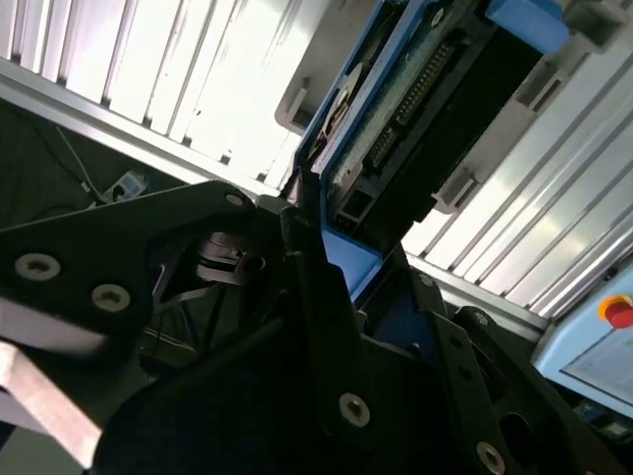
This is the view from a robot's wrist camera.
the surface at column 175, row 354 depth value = 154 cm
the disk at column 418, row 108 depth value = 10 cm
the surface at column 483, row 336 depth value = 11 cm
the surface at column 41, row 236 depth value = 7 cm
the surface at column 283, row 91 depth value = 37 cm
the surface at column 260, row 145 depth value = 39 cm
